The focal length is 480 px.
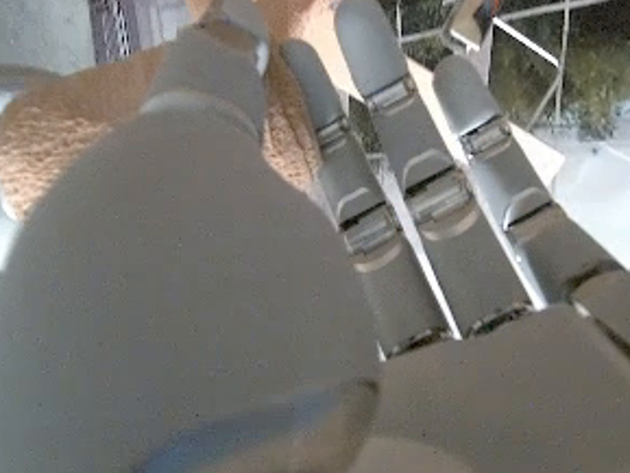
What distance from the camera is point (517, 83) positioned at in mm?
460

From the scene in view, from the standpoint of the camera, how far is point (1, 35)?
0.897 m

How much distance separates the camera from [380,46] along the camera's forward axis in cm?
13.2

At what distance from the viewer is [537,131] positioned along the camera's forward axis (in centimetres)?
44.1

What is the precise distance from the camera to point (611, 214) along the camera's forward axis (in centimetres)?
40.0

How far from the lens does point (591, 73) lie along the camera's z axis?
41.2 centimetres

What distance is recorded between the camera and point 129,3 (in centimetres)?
85.6

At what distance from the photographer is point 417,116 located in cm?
12.8

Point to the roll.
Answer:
(79, 147)
